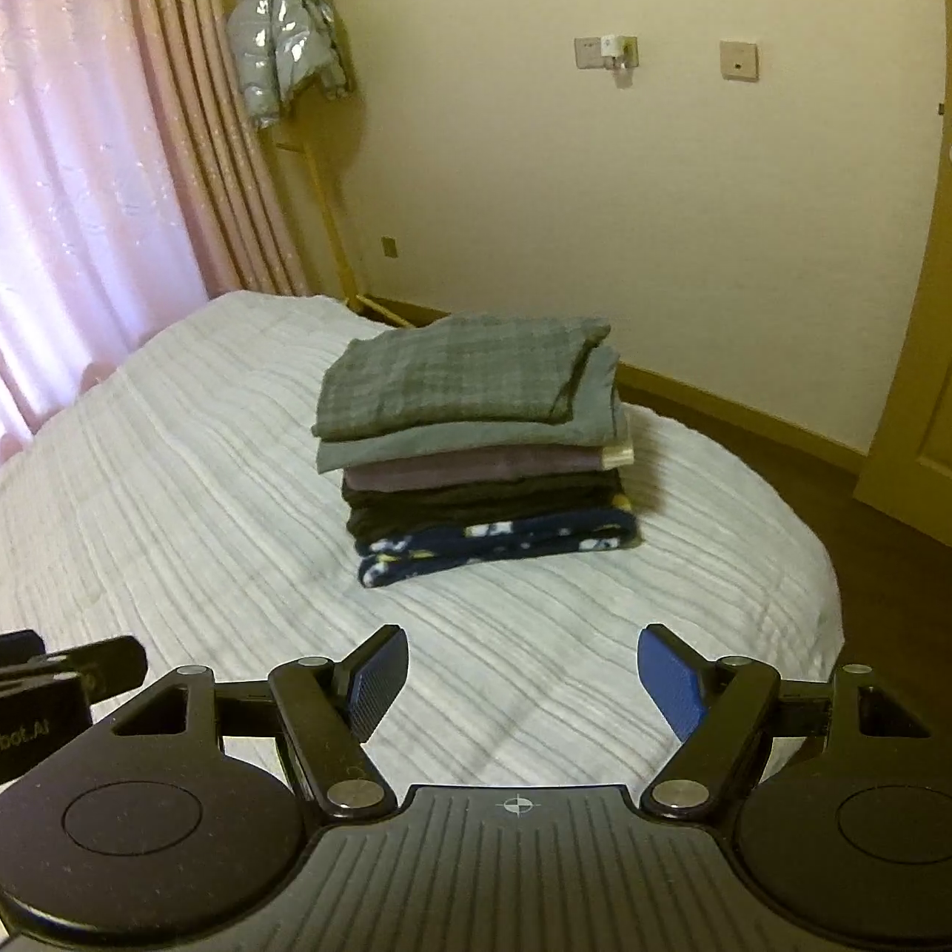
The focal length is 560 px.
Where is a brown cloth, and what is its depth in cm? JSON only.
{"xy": [377, 515], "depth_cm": 57.7}
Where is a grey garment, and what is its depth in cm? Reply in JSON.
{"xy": [459, 369], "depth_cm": 52.4}
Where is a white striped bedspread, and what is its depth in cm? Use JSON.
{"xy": [171, 512], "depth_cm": 68.9}
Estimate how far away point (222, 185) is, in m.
1.482
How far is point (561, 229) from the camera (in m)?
1.467
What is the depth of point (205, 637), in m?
0.539
